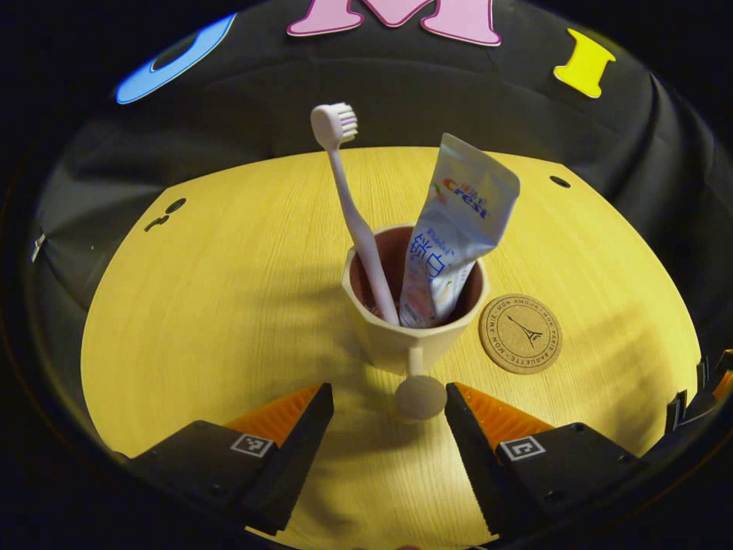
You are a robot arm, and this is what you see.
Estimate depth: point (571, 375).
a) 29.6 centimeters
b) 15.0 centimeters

b

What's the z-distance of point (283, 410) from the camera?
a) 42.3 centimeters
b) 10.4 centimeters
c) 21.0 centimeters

b

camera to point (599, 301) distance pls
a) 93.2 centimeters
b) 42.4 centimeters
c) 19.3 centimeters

c

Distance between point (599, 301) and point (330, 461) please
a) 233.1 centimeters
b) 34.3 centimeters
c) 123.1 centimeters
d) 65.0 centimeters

b

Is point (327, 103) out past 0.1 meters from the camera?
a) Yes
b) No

a

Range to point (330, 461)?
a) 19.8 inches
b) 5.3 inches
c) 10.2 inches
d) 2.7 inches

b

